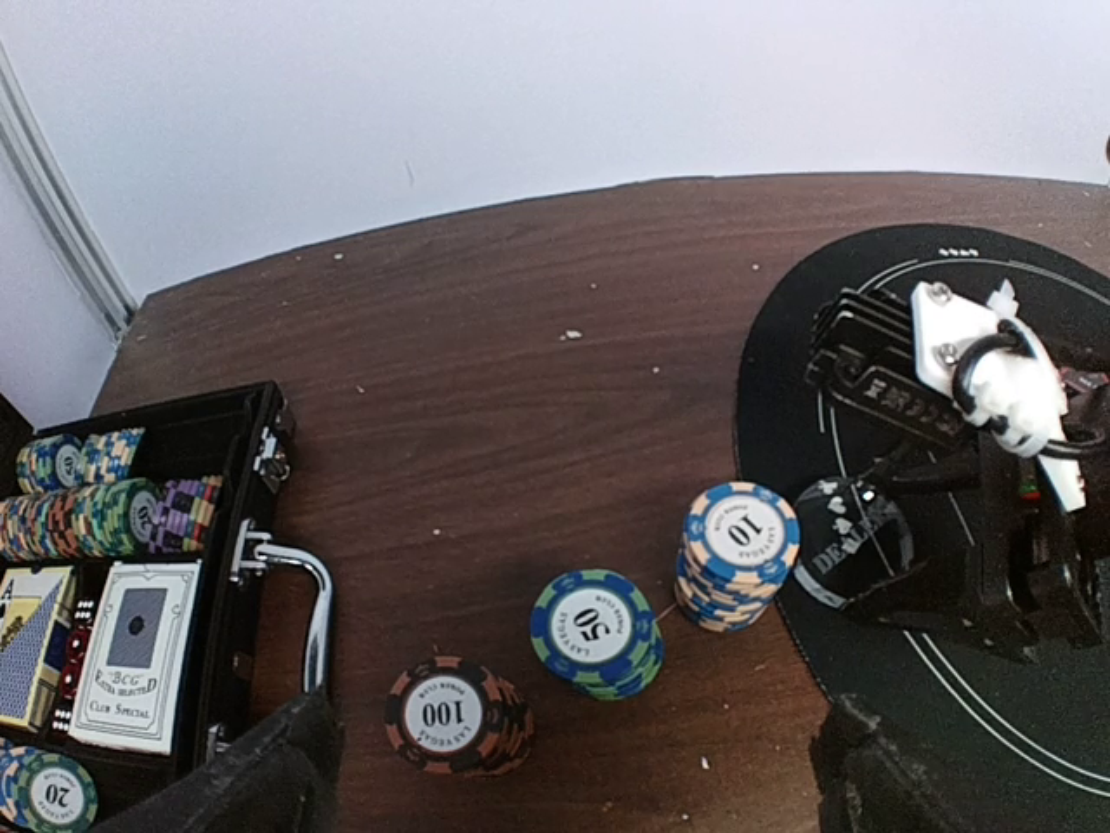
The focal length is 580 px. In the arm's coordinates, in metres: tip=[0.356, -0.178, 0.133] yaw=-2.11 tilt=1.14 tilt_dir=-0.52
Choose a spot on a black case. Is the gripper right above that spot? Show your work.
Black case: at (210, 443)
Spot straight below the gripper: (592, 798)
Offset right in the image ≈ -0.210 m
Offset up in the image ≈ 0.161 m
Image right, in the arm's axes = (cos(yaw), sin(yaw)) = (cos(-2.11), sin(-2.11)) = (-0.513, -0.858)
Image up, in the arm's axes = (-sin(yaw), cos(yaw)) = (0.858, -0.513)
Move = offset right × image right + offset up × image up = -0.210 × (-0.513, -0.858) + 0.161 × (0.858, -0.513) = (0.246, 0.098) m
New position = tip + move = (0.356, -0.178) + (0.246, 0.098) = (0.602, -0.080) m
Length of the move = √(0.246² + 0.098²) = 0.265 m
Lined up (within 0.02 m)? 0.265 ≥ 0.02, so no
